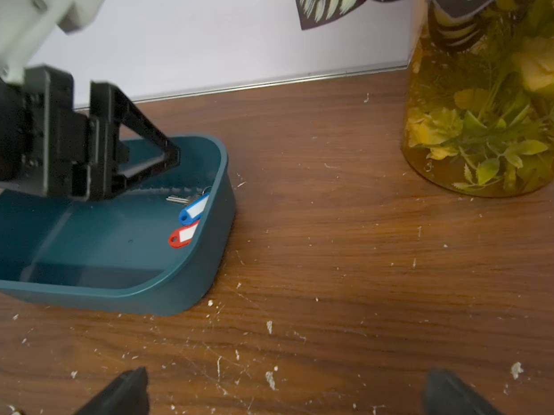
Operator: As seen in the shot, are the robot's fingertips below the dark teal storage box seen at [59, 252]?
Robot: Yes.
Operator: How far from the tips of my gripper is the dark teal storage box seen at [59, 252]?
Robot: About 34.5 cm from the dark teal storage box seen at [59, 252].
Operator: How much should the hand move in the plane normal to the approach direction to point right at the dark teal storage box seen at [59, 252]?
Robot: To line the gripper up with the dark teal storage box seen at [59, 252] in its own frame, it should move 24.4 cm left and 9.8 cm down.
